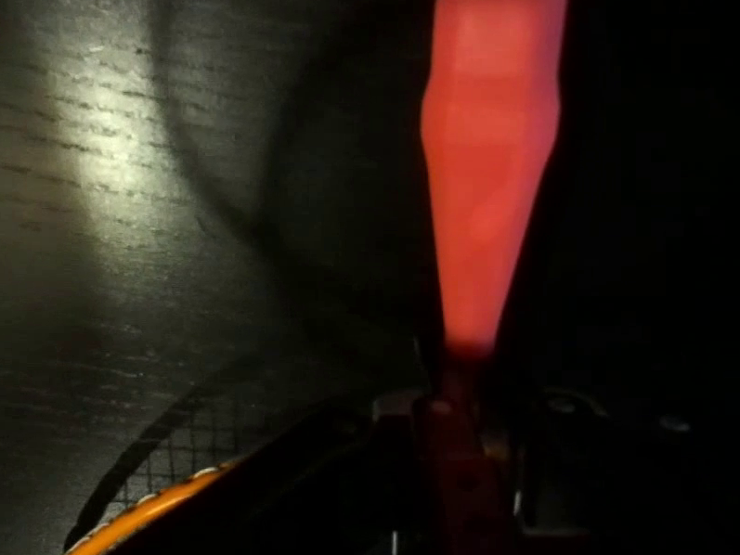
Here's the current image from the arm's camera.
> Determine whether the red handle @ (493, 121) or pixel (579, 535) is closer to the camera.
pixel (579, 535)
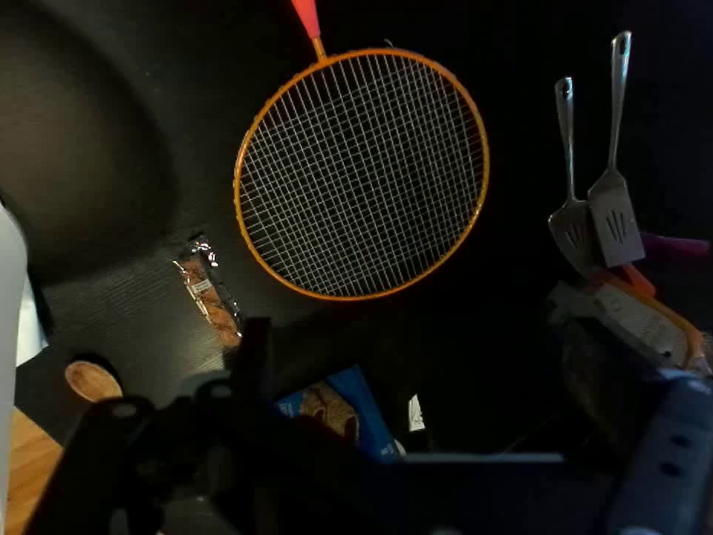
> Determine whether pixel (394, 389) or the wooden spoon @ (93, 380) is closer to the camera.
the wooden spoon @ (93, 380)
